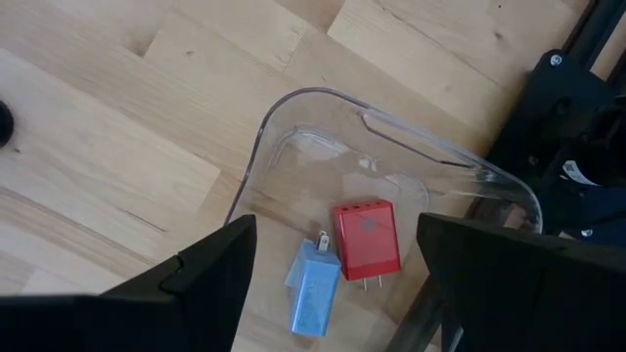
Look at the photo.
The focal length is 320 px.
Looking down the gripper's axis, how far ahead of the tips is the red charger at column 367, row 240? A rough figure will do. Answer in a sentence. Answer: The axial distance from the jaws to the red charger at column 367, row 240 is 12 cm.
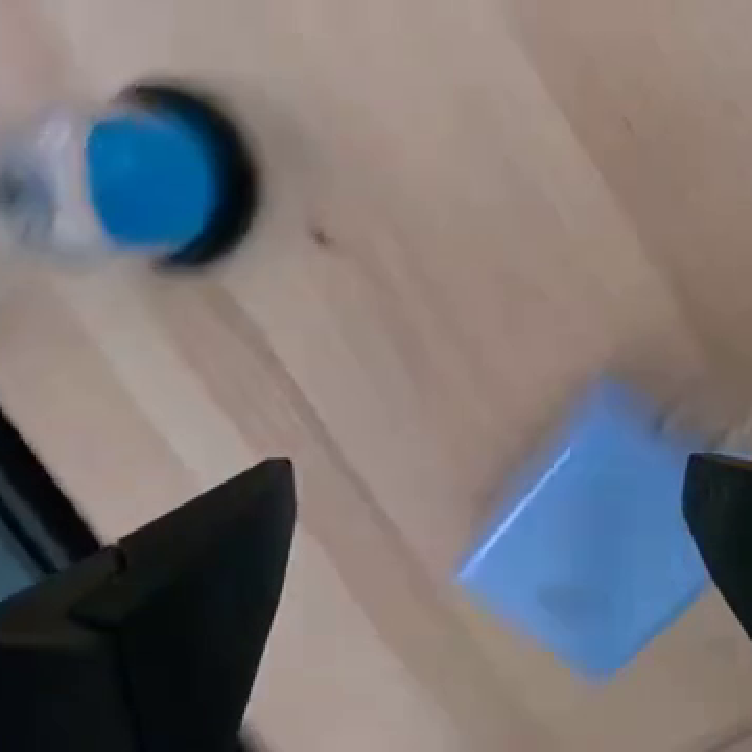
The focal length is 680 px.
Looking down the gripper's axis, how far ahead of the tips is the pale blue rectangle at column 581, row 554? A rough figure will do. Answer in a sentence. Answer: The axial distance from the jaws to the pale blue rectangle at column 581, row 554 is 4 cm.
